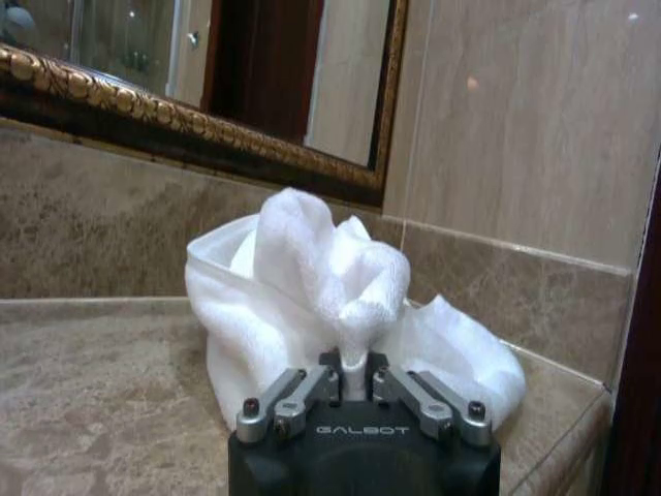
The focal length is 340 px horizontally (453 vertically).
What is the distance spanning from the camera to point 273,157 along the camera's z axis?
0.461m

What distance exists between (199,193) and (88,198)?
0.111 meters

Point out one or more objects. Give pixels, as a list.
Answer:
- white towel (320, 300)

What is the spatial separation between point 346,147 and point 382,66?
0.751 feet

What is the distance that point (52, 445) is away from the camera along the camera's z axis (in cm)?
16.1

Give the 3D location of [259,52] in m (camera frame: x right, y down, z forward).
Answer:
(-0.299, -0.581, 1.306)

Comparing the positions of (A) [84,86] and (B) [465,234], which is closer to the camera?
(A) [84,86]

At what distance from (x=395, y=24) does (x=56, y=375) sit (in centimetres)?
58.2

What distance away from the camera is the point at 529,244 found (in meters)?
0.527

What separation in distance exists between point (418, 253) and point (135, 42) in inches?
80.94

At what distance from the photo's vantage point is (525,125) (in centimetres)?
54.3

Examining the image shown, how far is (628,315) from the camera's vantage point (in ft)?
1.409

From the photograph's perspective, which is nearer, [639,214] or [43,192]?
[43,192]

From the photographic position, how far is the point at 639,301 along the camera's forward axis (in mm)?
416

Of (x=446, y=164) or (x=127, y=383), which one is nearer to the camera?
(x=127, y=383)

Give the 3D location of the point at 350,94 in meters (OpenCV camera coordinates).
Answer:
(0.034, -0.285, 0.816)

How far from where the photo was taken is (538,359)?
0.485 metres

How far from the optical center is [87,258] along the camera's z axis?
13.30 inches
